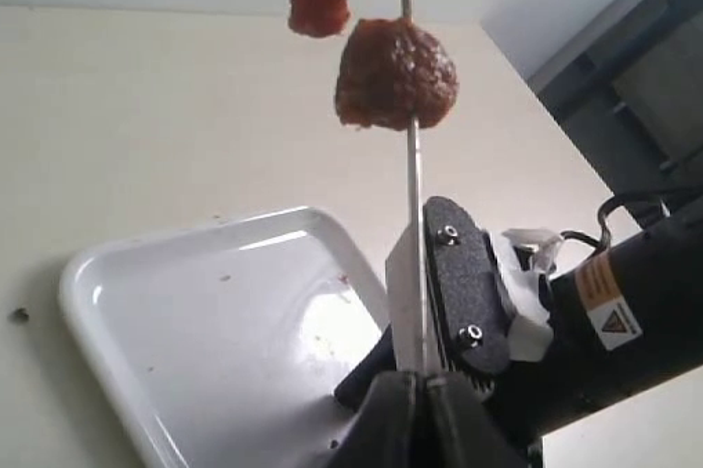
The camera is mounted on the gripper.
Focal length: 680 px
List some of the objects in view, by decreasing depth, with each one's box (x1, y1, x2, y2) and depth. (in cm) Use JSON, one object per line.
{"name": "small dark crumb", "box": [8, 306, 30, 324], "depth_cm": 27.6}
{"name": "reddish-brown meat piece", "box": [336, 19, 459, 131], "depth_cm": 12.7}

